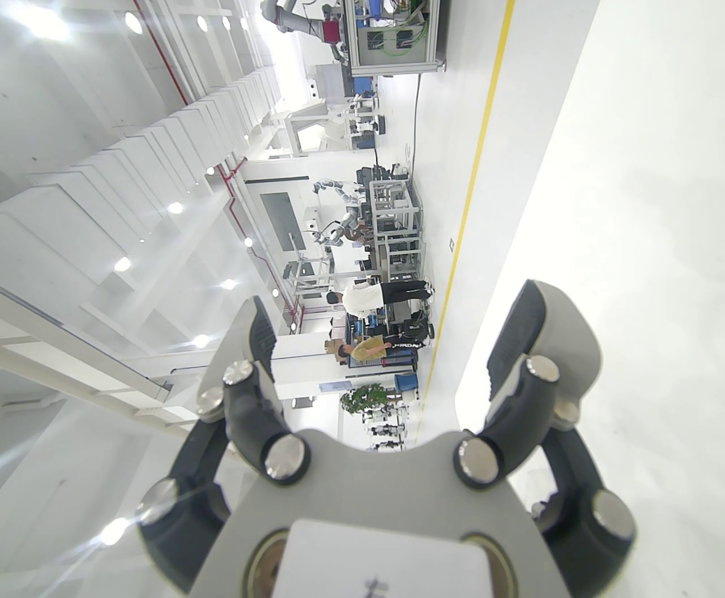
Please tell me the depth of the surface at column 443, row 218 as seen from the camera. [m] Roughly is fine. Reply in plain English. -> From the viewpoint of this photo, the surface at column 443, row 218 is 3.1 meters away.
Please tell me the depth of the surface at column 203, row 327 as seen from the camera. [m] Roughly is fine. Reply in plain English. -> From the viewpoint of this photo, the surface at column 203, row 327 is 5.7 meters away.
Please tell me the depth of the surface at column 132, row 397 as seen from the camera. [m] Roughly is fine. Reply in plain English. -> From the viewpoint of this photo, the surface at column 132, row 397 is 4.5 meters away.
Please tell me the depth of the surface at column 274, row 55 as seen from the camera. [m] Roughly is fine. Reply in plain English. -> From the viewpoint of this photo, the surface at column 274, row 55 is 6.2 meters away.
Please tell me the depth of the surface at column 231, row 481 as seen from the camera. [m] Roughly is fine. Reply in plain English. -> From the viewpoint of this photo, the surface at column 231, row 481 is 5.7 meters away.
